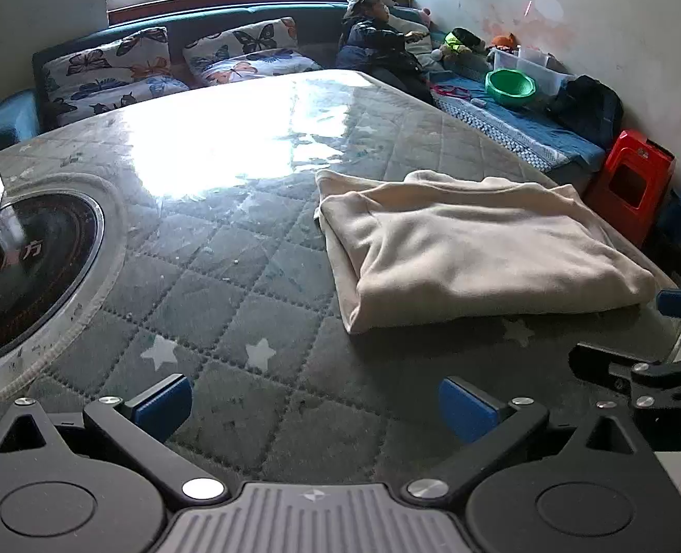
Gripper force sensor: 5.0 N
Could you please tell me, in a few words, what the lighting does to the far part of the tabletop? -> Causes a bright, washed-out glare
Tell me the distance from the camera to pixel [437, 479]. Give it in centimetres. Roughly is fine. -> Looks like 6 cm.
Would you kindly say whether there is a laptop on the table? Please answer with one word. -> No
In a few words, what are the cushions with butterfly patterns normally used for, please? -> Resting against on a sofa
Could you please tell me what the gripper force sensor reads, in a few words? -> 5.0 N
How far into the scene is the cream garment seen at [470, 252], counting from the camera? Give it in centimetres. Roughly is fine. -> Roughly 26 cm.
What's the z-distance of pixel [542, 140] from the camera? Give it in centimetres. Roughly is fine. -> Its depth is about 139 cm.
